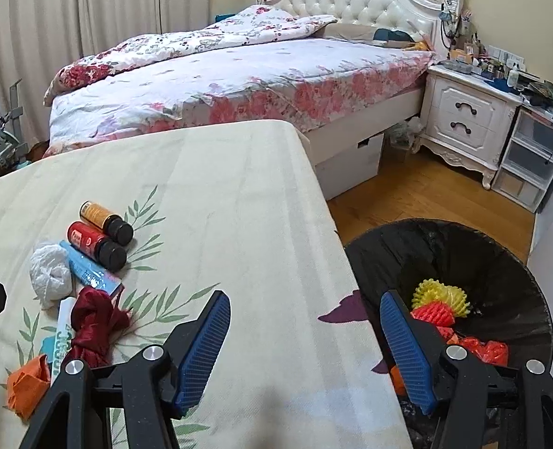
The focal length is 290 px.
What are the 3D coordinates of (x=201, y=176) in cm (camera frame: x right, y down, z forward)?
(-7.9, -5.0, 29.5)

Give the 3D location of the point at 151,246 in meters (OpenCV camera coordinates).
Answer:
(-0.103, 0.018, 0.223)

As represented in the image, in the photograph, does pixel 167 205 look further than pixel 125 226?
Yes

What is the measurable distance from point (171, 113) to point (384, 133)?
3.566 ft

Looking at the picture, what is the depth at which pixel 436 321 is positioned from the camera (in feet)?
0.848

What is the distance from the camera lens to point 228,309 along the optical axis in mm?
117

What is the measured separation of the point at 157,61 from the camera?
1090mm

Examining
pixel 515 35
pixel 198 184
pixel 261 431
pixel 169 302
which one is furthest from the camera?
pixel 515 35

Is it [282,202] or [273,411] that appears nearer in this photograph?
[273,411]

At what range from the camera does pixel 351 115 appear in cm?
100.5

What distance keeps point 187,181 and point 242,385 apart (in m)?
0.213

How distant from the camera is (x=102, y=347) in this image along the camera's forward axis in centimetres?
14.4

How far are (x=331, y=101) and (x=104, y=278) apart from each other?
2.873 ft

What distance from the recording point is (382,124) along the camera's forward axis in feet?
3.956

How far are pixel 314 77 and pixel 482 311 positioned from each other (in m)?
0.771

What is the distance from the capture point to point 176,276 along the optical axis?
0.651 feet

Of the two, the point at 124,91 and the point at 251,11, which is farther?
the point at 251,11

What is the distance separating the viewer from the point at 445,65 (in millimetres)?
1217

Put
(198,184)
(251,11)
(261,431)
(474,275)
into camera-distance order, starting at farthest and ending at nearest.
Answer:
(251,11), (474,275), (198,184), (261,431)

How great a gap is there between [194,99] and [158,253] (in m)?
0.493

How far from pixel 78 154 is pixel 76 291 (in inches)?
11.30

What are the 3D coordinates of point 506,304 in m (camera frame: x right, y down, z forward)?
(0.287, 0.103, 0.268)

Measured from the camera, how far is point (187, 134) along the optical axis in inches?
14.70
